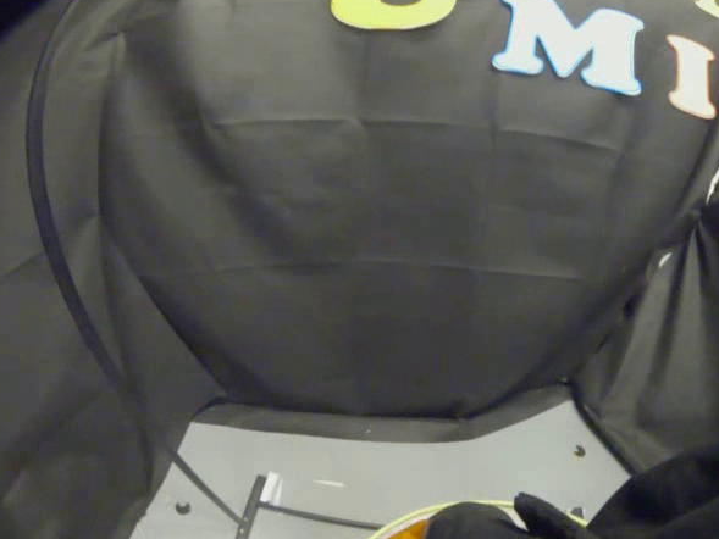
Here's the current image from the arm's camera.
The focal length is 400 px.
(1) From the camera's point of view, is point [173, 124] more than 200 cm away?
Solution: No
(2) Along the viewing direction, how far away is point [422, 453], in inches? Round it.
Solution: 37 in
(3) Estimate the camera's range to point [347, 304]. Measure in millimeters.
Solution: 929 mm
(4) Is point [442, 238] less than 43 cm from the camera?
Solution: No
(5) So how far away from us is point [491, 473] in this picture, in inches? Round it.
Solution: 33 in
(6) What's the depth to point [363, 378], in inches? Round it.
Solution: 40 in
